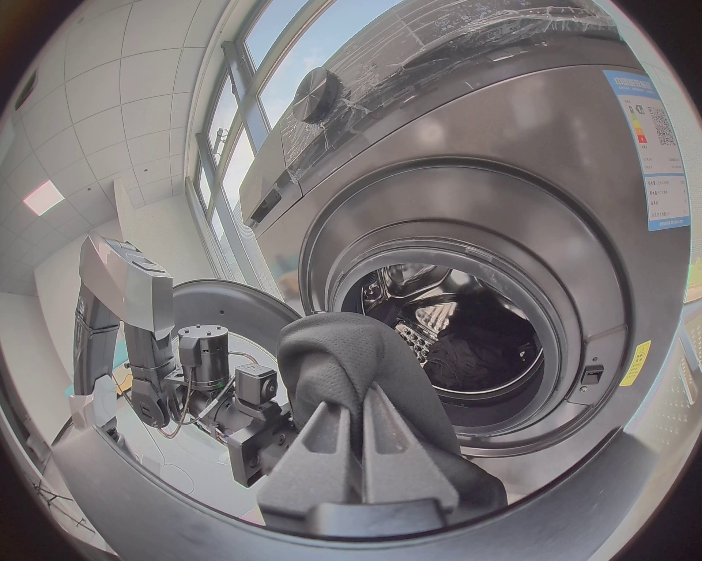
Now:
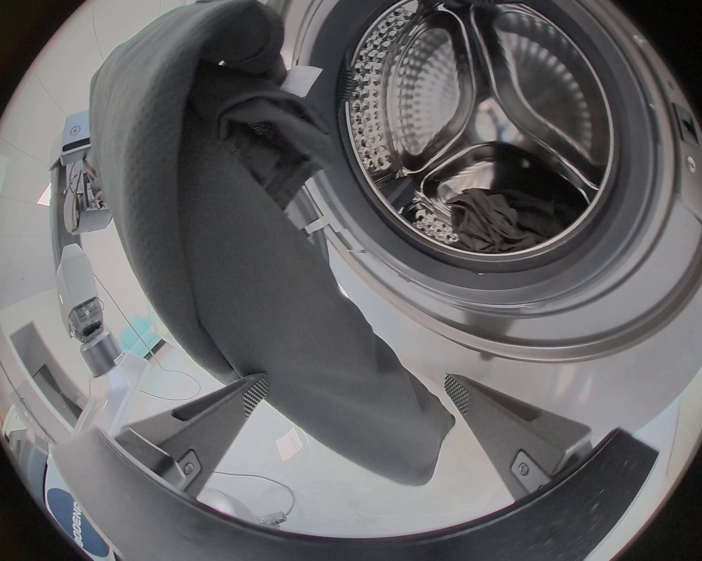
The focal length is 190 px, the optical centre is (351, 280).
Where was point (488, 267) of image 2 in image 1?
[454, 401]
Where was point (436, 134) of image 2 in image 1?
[418, 275]
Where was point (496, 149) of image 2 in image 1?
[464, 296]
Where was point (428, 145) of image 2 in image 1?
[410, 280]
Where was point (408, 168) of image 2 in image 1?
[392, 293]
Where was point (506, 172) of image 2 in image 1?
[470, 312]
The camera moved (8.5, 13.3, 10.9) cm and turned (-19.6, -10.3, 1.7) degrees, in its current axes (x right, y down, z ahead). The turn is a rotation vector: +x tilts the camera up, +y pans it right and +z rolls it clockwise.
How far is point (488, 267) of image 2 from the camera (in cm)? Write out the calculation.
In image 1: (454, 401)
Lens distortion: too large to triangulate
Depth by eye ≈ 20.0 cm
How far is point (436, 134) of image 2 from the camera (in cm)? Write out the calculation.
In image 1: (418, 275)
Lens distortion: too large to triangulate
Depth by eye ≈ 32.7 cm
